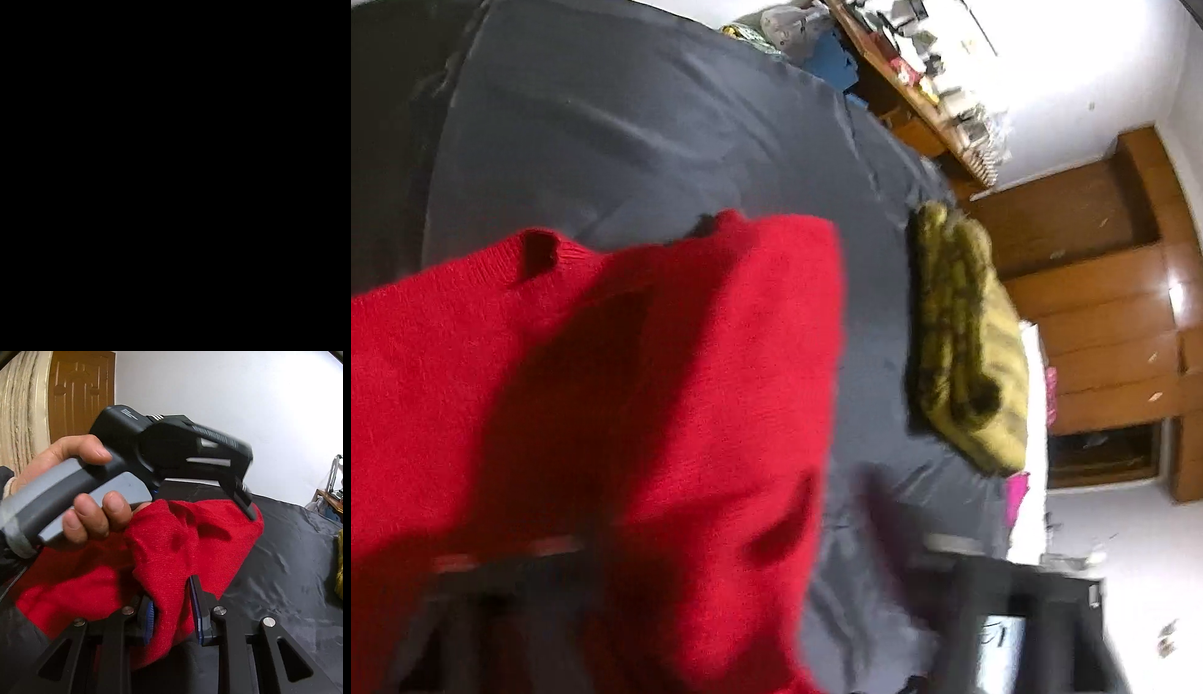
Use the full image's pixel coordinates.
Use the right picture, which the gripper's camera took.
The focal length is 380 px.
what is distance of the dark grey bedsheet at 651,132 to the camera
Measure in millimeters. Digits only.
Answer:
151
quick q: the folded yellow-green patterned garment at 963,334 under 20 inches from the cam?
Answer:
yes
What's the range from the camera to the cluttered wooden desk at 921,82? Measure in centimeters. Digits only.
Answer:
124.6
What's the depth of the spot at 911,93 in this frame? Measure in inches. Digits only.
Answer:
45.4
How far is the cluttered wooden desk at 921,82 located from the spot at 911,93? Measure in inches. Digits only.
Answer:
8.2
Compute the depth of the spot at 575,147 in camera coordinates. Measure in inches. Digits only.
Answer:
4.9
